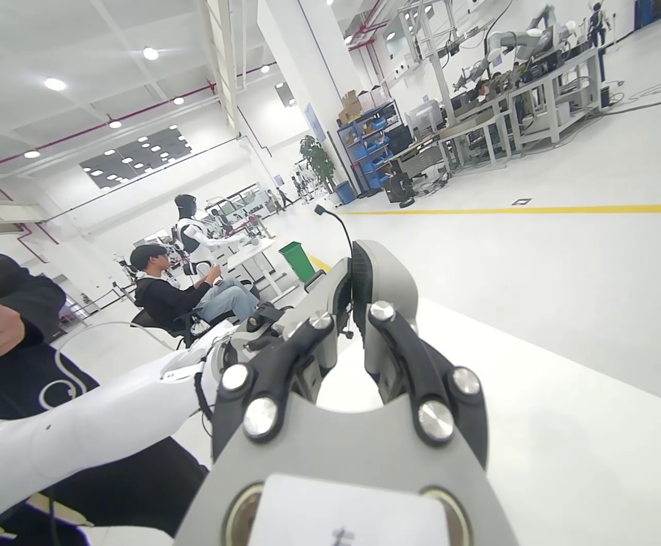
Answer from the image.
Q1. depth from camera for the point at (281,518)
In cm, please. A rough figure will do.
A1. 4 centimeters

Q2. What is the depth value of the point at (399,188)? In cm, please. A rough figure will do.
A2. 387 centimeters

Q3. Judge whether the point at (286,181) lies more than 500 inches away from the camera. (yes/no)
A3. no

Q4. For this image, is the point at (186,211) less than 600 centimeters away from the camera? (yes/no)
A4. yes

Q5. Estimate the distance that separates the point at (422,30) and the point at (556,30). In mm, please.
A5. 1677 millimeters

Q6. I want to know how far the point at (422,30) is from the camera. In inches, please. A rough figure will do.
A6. 134 inches

